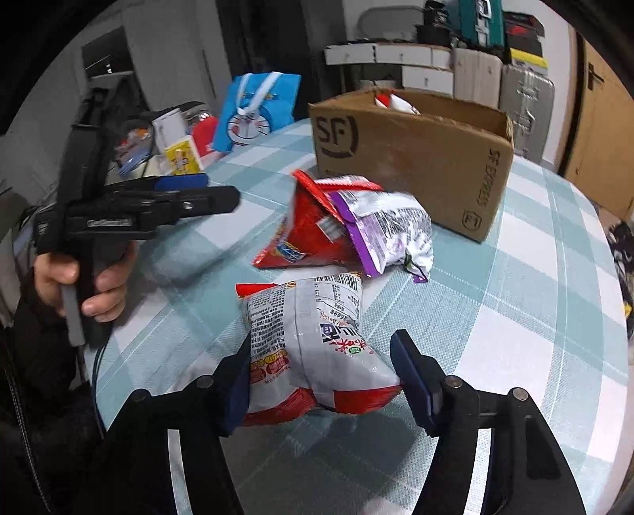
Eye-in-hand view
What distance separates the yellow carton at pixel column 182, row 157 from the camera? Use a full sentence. Relative to the camera, the yellow carton at pixel column 182, row 157 sits at a depth of 43.6 centimetres.
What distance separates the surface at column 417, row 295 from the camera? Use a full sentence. Relative to the camera, the surface at column 417, row 295 sits at a depth of 15.8 centimetres.
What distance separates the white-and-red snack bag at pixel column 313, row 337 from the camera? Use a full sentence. Relative to the camera, the white-and-red snack bag at pixel column 313, row 337 sits at a depth of 9.6 centimetres.
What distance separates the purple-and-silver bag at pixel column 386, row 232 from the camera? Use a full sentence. Relative to the camera, the purple-and-silver bag at pixel column 386, row 232 sits at a depth of 14.6 centimetres.
